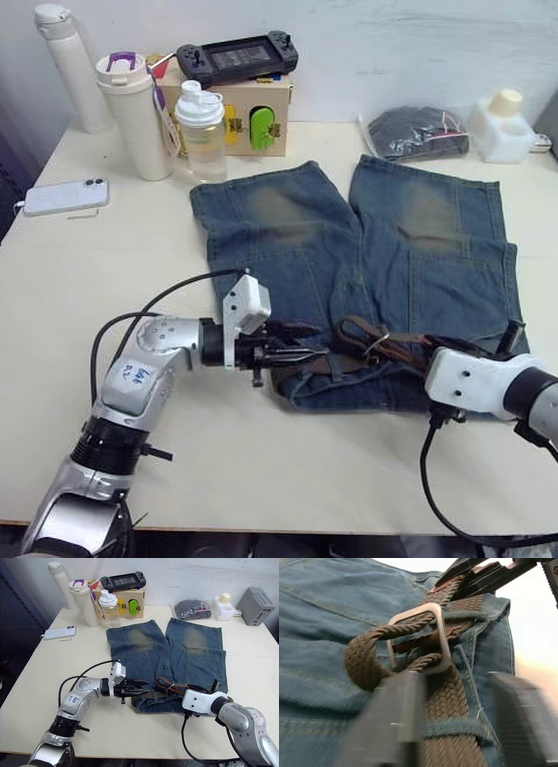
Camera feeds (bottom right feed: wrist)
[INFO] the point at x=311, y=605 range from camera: 295 mm
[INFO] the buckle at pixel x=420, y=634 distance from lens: 201 mm
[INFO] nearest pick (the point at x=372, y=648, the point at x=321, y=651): The point at x=372, y=648
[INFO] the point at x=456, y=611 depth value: 216 mm
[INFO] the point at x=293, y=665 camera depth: 206 mm
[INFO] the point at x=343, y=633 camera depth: 252 mm
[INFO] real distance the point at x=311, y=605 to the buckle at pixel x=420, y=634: 152 mm
